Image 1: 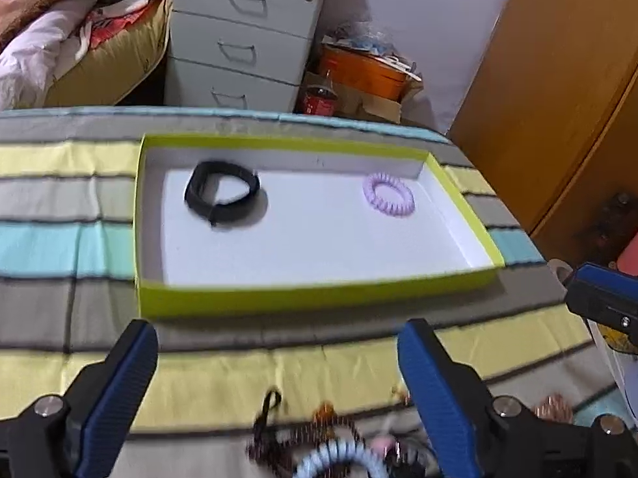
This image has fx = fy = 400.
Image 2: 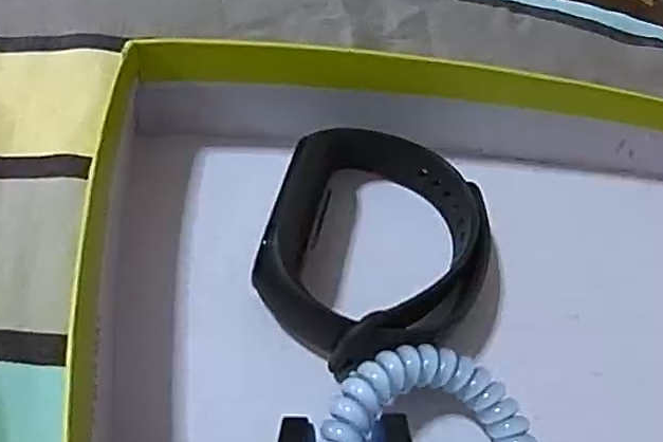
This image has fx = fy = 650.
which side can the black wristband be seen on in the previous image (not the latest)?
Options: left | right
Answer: left
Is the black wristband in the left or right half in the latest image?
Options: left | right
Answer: right
